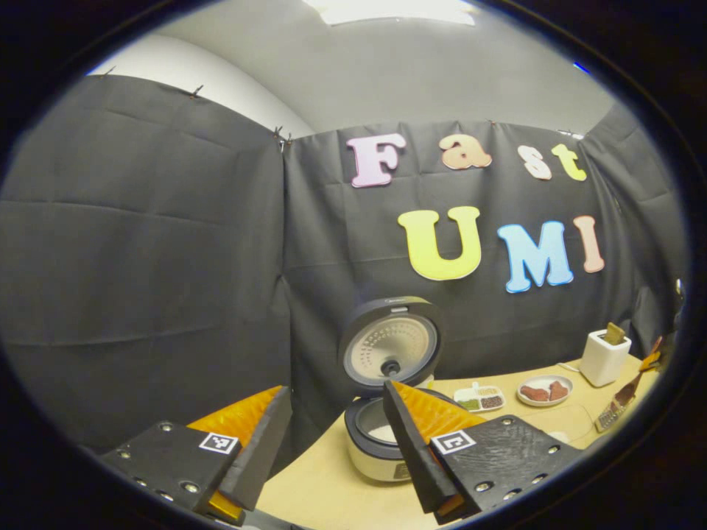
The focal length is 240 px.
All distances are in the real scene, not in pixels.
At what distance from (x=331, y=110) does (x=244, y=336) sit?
3087mm

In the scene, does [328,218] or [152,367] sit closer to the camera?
[152,367]

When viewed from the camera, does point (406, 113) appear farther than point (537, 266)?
Yes

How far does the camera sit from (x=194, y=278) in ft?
2.072

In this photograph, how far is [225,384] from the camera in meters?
0.619

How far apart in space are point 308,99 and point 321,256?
2640mm

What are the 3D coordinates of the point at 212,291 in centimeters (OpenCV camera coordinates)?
(-47.4, 10.1, 68.8)

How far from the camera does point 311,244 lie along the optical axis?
1065 millimetres

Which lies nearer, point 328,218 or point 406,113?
point 328,218

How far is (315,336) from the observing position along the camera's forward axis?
1.008 m

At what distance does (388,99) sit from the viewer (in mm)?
2116

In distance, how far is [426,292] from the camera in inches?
36.13

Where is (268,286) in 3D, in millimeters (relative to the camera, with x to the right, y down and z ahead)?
(-360, 106, 949)

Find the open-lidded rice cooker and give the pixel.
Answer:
(381, 434)

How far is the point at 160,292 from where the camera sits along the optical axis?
1.666ft

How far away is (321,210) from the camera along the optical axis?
1.107 metres

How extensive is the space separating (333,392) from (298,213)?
1013 mm

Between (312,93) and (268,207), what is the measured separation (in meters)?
2.334
